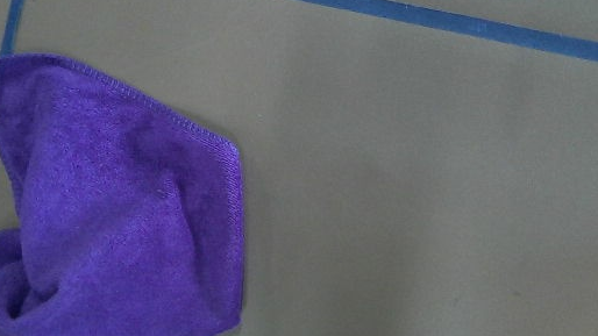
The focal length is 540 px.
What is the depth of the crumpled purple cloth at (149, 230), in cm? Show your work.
Real size ≈ 12.8 cm
Edge pixels: (16, 214), (244, 242)
Size in pixels = √((244 − 16)² + (242 − 214)²) = 230 px
Depth = focal length × real size / size in pixels = 540 × 12.8 / 230 = 30.1 cm
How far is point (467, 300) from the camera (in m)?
0.306
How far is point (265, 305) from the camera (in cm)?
32.6
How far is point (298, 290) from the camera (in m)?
0.323
